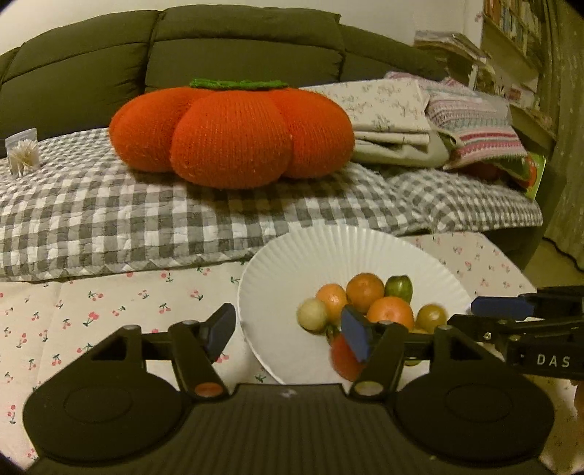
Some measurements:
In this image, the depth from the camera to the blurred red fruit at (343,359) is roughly 6 inches.
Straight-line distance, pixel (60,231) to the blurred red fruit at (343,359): 12 inches.
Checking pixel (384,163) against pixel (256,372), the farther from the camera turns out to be pixel (384,163).
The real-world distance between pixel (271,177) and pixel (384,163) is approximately 13 inches.
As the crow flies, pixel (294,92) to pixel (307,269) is 9 inches.
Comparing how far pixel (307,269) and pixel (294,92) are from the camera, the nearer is pixel (307,269).
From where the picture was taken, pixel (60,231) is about 9 inches away.
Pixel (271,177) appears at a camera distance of 11 inches.
